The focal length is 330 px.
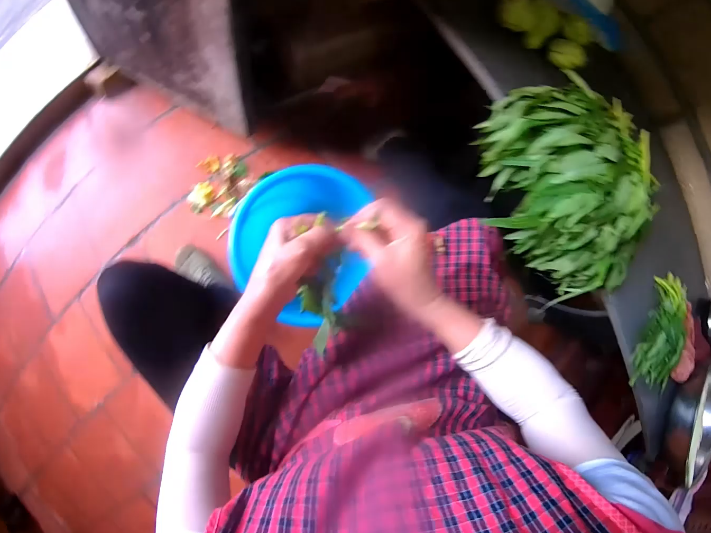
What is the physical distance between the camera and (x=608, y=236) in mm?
305

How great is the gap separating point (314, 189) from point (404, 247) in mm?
327

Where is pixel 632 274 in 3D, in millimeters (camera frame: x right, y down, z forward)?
(445, 15, 387)

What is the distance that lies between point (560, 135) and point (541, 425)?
0.34 metres

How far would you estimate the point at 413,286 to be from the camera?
0.31 metres

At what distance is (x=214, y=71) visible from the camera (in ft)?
1.50

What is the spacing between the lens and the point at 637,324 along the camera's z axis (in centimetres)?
39.4

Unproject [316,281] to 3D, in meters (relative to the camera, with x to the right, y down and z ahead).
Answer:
(-0.046, 0.018, 0.382)

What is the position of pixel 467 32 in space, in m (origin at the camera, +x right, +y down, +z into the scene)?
(0.176, -0.399, 0.424)

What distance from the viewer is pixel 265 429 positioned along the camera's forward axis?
1.173ft

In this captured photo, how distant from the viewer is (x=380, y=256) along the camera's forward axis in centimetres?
31.5

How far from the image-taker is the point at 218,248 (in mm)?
753

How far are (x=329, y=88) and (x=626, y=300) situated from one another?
2.803 feet

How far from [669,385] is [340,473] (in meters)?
0.72

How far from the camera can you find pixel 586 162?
0.29 meters

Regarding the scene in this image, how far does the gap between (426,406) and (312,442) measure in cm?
13.5

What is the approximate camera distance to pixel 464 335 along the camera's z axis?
318 millimetres
